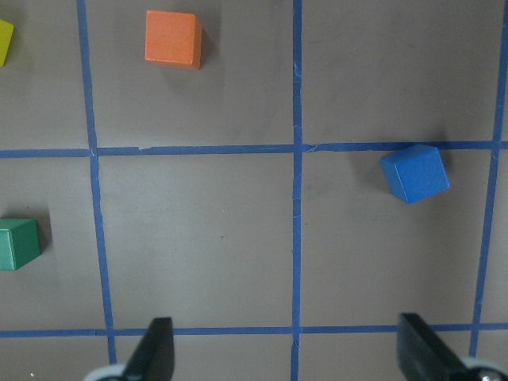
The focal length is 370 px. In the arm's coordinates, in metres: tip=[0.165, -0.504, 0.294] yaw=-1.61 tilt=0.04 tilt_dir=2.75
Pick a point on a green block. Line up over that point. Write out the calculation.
Green block: at (20, 249)
Where the gripper would land: (269, 207)
Gap right in the image ~ -0.290 m
Gap up in the image ~ -0.038 m
Image right, in the arm's axes = (cos(yaw), sin(yaw)) = (cos(-1.61), sin(-1.61)) = (-0.039, -0.999)
Image up, in the arm's axes = (-sin(yaw), cos(yaw)) = (0.999, -0.039)
Move = gap right * image right + gap up * image up = -0.290 * (-0.039, -0.999) + (-0.038) * (0.999, -0.039) = (-0.027, 0.291) m
Goal = tip + move = (0.165, -0.504) + (-0.027, 0.291) = (0.138, -0.213) m
Length of the move = sqrt((-0.027)**2 + 0.291**2) = 0.292 m
Lined up before the move (within 0.02 m)? 0.292 >= 0.02, so no
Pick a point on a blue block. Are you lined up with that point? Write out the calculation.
Blue block: at (415, 174)
Where the gripper would land: (269, 207)
Gap right in the image ~ 0.156 m
Gap up in the image ~ 0.042 m
Image right, in the arm's axes = (cos(yaw), sin(yaw)) = (cos(-1.61), sin(-1.61)) = (-0.039, -0.999)
Image up, in the arm's axes = (-sin(yaw), cos(yaw)) = (0.999, -0.039)
Move = gap right * image right + gap up * image up = 0.156 * (-0.039, -0.999) + 0.042 * (0.999, -0.039) = (0.036, -0.157) m
Goal = tip + move = (0.165, -0.504) + (0.036, -0.157) = (0.201, -0.661) m
Length of the move = sqrt(0.036**2 + (-0.157)**2) = 0.161 m
Lined up (within 0.02 m)? 0.161 >= 0.02, so no
